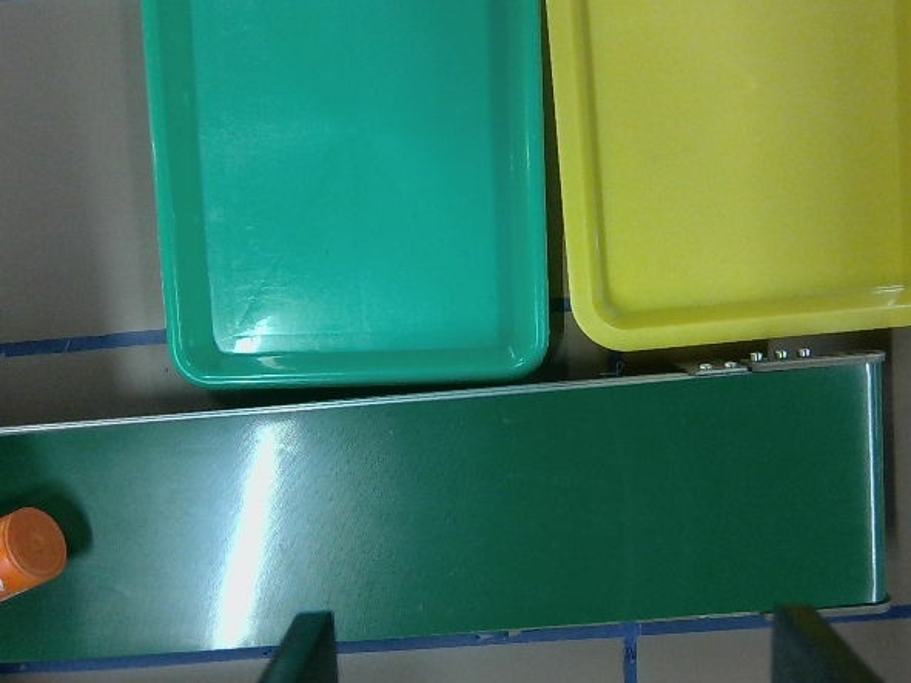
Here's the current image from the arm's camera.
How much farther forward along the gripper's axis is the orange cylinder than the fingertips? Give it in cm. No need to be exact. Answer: 26
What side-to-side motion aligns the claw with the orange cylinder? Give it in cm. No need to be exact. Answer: left 29
